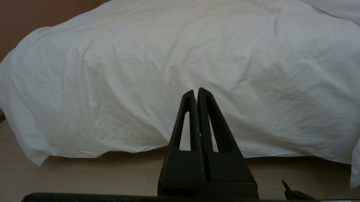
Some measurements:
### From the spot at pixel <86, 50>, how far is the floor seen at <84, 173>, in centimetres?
61.8 centimetres

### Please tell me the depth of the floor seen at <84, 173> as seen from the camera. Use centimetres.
89.8 centimetres

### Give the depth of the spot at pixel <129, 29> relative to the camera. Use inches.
25.3 inches

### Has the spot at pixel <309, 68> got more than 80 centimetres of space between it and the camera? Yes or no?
No

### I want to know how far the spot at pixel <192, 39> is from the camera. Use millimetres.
576 millimetres

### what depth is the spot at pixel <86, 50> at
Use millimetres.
612 millimetres

